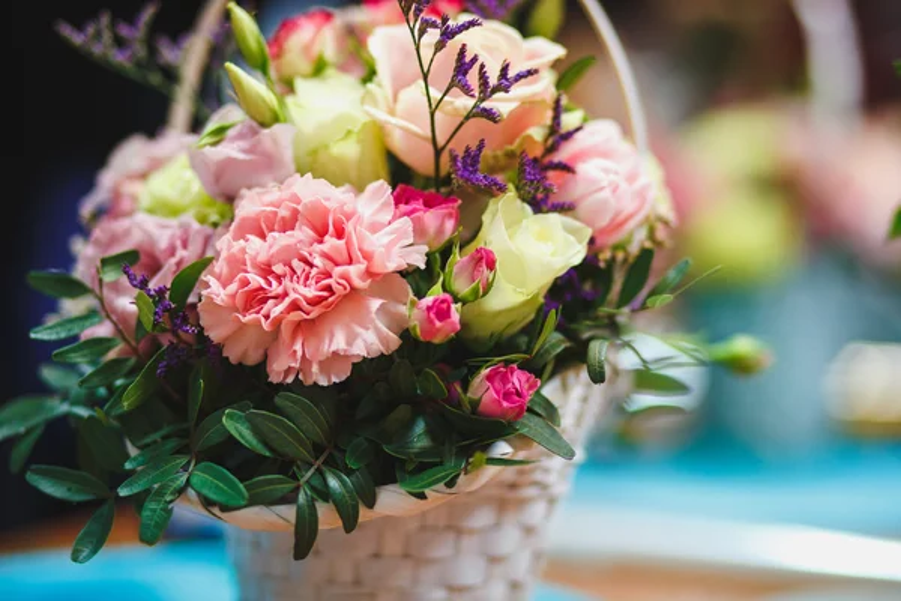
I'd like to know the width of the pink carnation @ (311, 278). Tell me briefly. About 7.0 cm, judging by the image.
Before the grasp: does the purple statice flower @ (473, 170) fit within a 3 cm grip aperture? Yep
Quick check: width of the green leaf @ (66, 483)? Tell me briefly. Around 1.0 cm, I'd say.
Along the viewing direction, how far away is the pink carnation @ (311, 278)? Tell me briefly. Roughly 42.8 cm.
Give me the width of the pink rose bud @ (503, 391), please. Tell me briefly. Looks like 1.8 cm.
